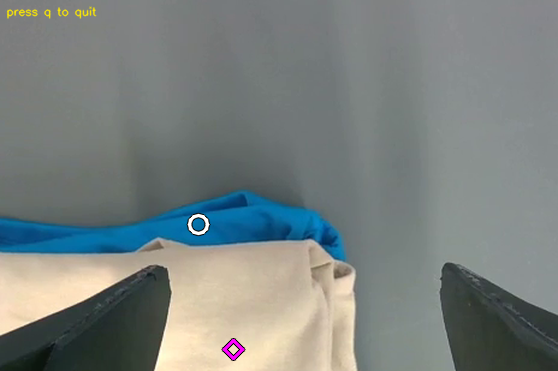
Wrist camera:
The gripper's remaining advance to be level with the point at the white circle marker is 6.0 centimetres.
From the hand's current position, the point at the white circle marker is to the left.
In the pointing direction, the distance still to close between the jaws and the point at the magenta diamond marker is 0.6 centimetres.
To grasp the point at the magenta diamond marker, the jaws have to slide left.
